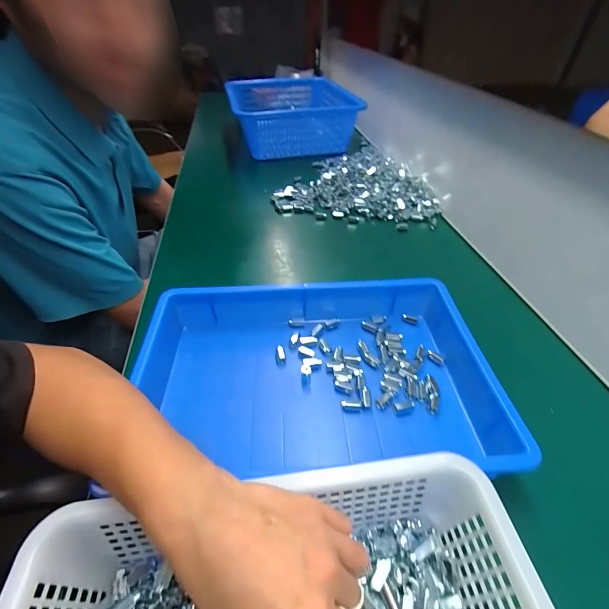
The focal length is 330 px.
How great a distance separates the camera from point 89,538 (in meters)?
0.228

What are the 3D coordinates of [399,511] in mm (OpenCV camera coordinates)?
(78, 170, 270)

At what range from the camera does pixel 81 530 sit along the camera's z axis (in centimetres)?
22.3

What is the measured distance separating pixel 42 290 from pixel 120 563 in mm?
389

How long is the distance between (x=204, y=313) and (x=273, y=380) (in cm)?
13.2

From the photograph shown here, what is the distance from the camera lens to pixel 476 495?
0.768 feet

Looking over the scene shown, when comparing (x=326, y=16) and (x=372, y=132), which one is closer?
(x=372, y=132)

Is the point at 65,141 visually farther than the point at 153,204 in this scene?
No

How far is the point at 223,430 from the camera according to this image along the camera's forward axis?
0.363 meters

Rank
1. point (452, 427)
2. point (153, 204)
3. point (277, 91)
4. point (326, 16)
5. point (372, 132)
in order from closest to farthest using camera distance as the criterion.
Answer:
point (452, 427), point (153, 204), point (372, 132), point (277, 91), point (326, 16)

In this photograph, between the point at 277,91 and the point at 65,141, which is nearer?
the point at 65,141

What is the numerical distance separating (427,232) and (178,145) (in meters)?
1.719

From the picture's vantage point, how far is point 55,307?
49.0 centimetres

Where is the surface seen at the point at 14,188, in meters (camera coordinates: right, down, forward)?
(-0.342, -0.137, 0.388)

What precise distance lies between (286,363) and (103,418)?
8.54 inches

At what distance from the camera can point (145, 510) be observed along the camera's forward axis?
0.639 ft

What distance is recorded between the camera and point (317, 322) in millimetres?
460

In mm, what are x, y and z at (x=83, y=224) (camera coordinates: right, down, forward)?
(-310, -112, 461)

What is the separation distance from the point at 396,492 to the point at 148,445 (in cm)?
18.7

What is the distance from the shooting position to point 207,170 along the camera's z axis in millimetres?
1045

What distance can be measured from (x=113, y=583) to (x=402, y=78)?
979 millimetres

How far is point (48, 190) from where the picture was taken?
41.1 centimetres

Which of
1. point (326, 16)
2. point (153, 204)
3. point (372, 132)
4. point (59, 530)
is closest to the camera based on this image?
point (59, 530)
